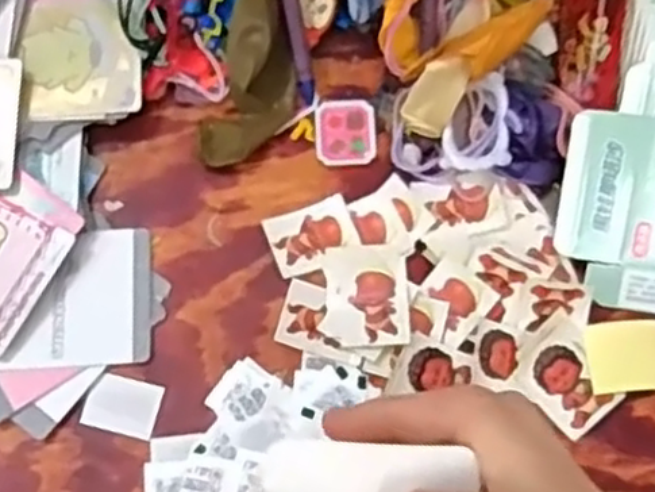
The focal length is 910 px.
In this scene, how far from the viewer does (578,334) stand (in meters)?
0.397

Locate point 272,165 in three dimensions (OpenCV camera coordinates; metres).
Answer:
(-0.026, -0.038, 0.429)

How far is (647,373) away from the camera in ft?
1.291

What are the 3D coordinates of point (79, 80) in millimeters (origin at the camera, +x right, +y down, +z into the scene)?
(-117, -78, 426)

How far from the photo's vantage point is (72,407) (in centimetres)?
39.2

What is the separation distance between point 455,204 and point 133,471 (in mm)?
184

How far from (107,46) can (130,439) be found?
18.4 cm

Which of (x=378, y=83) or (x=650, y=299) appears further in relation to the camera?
(x=378, y=83)

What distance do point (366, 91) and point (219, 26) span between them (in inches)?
3.02

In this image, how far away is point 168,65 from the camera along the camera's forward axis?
1.420 ft

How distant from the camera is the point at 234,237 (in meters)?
0.418

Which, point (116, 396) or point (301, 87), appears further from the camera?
point (301, 87)

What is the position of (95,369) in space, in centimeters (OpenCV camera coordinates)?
(-10.2, 5.4, 39.7)

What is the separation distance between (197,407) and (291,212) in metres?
0.097

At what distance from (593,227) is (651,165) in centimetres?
3.6

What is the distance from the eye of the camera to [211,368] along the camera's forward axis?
0.399 metres

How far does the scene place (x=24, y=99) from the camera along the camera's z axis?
420 mm

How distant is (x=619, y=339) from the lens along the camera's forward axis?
0.400 metres

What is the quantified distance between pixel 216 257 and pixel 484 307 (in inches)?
4.82

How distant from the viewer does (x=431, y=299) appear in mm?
403

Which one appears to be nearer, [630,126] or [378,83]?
[630,126]
